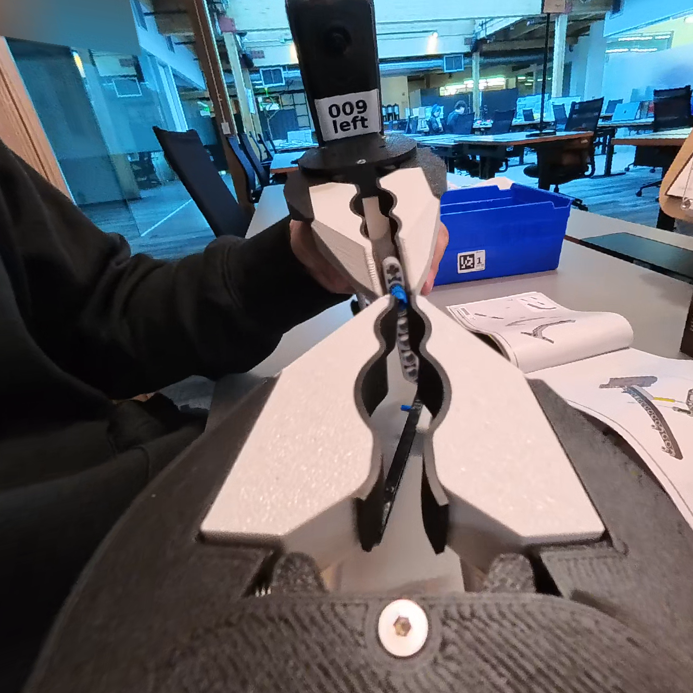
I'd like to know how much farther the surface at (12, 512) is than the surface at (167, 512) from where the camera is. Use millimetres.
136
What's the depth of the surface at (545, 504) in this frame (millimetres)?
65
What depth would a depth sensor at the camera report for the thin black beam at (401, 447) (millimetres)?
287
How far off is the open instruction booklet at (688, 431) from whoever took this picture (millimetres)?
232
